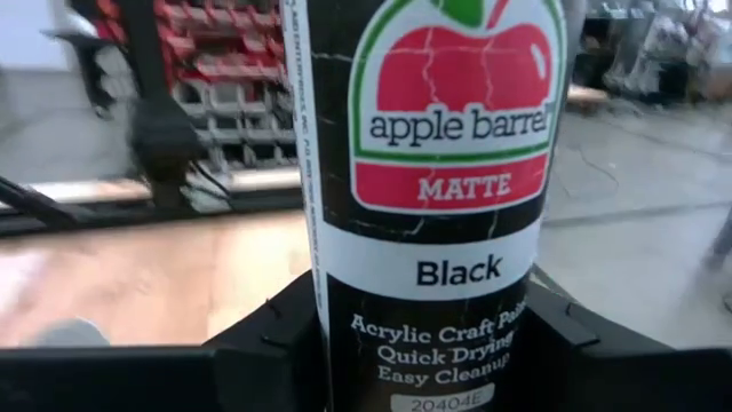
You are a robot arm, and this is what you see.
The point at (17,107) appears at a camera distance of 3775 mm.
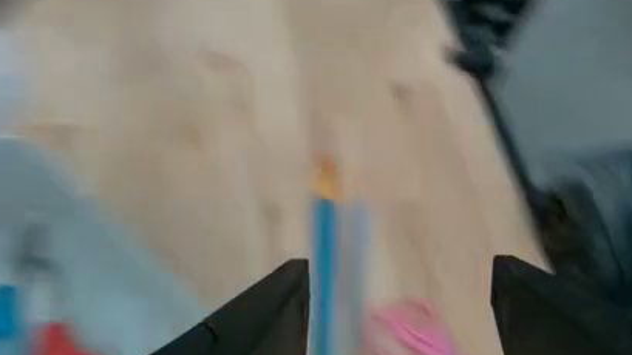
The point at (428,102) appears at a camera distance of 487 mm.
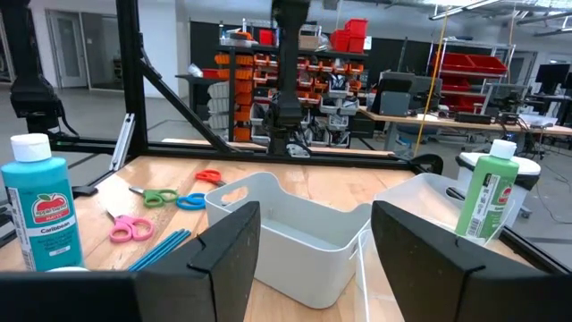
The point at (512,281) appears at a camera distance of 48 mm.
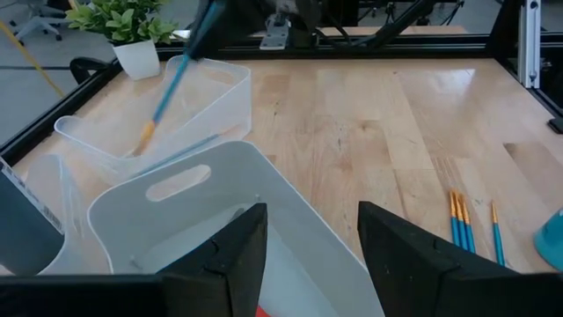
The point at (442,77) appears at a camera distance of 485 mm.
